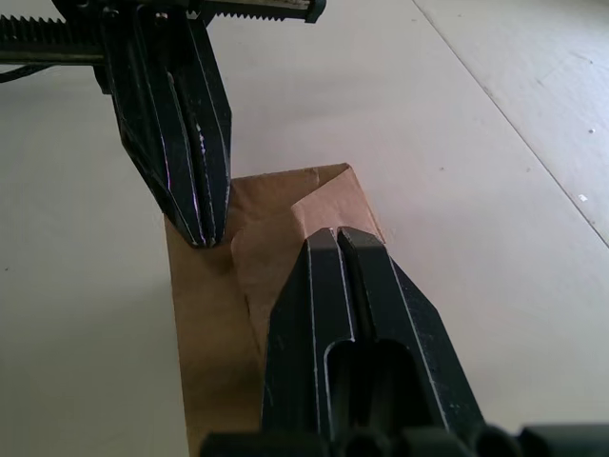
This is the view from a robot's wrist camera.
Input: Guess how far the spot at pixel 45,45 is from the lens. Give it in millimetres.
Output: It's about 116mm away.
Input: For this image, is the spot at pixel 228,165 less than 80mm away from the camera? Write 1 for yes and 0 for no.
Output: 0
Input: Which is farther away in this picture, the spot at pixel 410,183 or the spot at pixel 547,323?
Output: The spot at pixel 410,183 is the farther one.
Input: Compare the spot at pixel 225,260 with the spot at pixel 529,201: which one is closer to the camera?
Output: The spot at pixel 225,260 sits closer.
Input: The spot at pixel 225,112 is how far from the camera? Give it in millimetres.
Output: 116mm from the camera.
Input: Not the pixel distance, the real one: how far is the spot at pixel 547,323 from the spot at pixel 529,201? Give it in millimetres.
Output: Just about 74mm.
